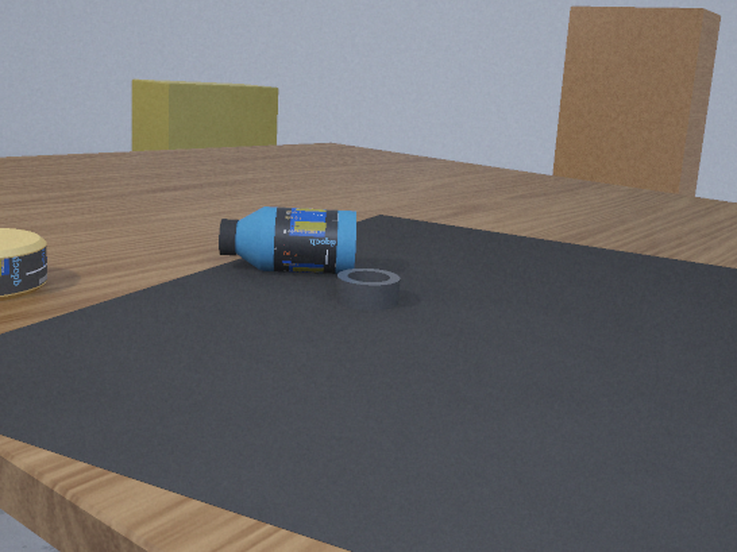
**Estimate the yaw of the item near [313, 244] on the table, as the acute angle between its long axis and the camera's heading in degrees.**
Approximately 86 degrees.

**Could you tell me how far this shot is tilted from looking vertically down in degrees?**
Approximately 75 degrees.

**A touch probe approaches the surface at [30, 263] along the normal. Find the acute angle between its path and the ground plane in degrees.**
Approximately 0 degrees.

